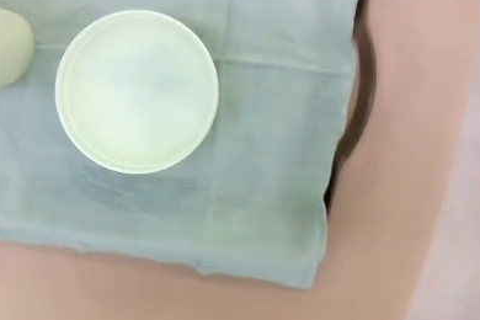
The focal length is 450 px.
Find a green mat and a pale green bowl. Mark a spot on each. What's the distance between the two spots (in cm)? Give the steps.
Green mat: pixel (255, 86), depth ≈ 33.1 cm
Pale green bowl: pixel (138, 91), depth ≈ 32.4 cm
Offset in the image plane ≈ 8.9 cm
Depth offset = 33.1 - 32.4 = 0.7 cm
Total distance = sqrt(offset in the image plane^2 + depth offset^2) = sqrt(8.9^2 + 0.7^2) = 8.9 cm
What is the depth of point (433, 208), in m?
0.354
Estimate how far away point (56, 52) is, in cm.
33.9
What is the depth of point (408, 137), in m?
0.337
